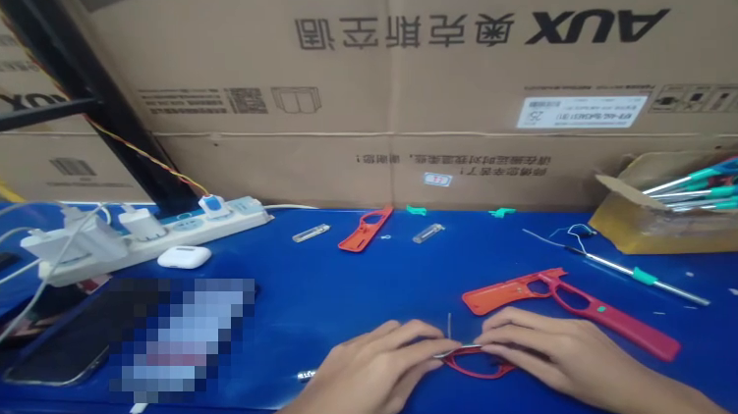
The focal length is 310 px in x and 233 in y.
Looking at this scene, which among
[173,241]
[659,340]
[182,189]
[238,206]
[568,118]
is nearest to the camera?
[659,340]

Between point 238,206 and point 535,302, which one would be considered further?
point 238,206

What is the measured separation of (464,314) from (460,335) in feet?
0.116

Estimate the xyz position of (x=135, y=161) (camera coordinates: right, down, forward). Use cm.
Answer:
(-35.6, -8.8, 53.7)

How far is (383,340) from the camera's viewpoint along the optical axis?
25.6 centimetres

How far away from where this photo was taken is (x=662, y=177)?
0.420 meters

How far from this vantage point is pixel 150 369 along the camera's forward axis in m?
0.295

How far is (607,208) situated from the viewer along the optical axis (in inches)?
17.35

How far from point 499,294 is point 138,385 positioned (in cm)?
37.5

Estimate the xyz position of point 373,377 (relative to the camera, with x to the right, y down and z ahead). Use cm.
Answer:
(0.4, 16.7, 21.7)

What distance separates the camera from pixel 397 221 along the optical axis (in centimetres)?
51.2

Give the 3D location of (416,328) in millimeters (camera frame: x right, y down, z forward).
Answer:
(44, 147, 270)

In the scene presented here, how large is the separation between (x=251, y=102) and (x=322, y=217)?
23.1 centimetres

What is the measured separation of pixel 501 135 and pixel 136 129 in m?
0.520

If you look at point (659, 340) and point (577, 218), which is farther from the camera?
point (577, 218)

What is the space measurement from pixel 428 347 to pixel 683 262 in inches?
15.97

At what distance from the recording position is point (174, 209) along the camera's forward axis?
601 mm

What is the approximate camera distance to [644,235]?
381mm

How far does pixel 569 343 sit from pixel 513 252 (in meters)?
0.215

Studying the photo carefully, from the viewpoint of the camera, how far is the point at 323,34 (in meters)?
0.384

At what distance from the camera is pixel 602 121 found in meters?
0.401

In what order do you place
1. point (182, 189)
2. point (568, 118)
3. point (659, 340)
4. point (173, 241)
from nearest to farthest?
point (659, 340), point (568, 118), point (173, 241), point (182, 189)

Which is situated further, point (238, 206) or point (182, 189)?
point (182, 189)
